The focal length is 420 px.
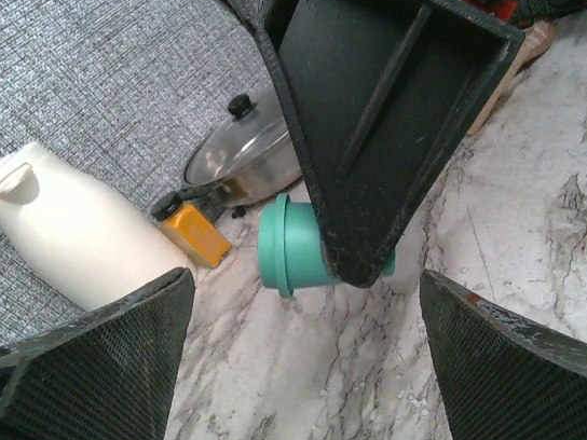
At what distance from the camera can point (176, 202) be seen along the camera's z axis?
1.728 feet

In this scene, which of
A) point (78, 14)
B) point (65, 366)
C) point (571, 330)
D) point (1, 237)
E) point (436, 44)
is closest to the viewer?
point (65, 366)

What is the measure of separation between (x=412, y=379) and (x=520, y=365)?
0.229 meters

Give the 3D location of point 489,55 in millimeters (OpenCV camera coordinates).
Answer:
(49, -41, 103)

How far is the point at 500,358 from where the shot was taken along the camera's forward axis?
3.31 inches

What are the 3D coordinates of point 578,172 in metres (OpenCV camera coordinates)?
(0.229, -0.039, 0.328)

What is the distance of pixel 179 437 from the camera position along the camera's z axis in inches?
14.81

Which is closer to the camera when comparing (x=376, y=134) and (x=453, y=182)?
(x=376, y=134)

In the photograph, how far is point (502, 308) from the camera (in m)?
0.104

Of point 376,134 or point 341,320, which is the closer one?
point 376,134

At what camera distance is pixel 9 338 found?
551 millimetres

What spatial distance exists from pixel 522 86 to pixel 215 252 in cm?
41.6

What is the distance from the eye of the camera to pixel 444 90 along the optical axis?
11.3 cm

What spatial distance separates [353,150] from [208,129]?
672mm

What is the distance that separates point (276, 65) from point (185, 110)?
25.85 inches

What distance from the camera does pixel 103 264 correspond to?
1.574 feet

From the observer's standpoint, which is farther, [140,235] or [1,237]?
[1,237]

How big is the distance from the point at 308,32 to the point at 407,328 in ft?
0.844

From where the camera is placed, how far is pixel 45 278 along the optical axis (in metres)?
0.483

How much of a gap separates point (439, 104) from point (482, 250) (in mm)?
248

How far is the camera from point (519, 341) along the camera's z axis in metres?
0.081

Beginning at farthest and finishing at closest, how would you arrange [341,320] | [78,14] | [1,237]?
[78,14] > [1,237] > [341,320]

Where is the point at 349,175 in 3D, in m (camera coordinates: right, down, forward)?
(0.016, -0.013, 0.122)
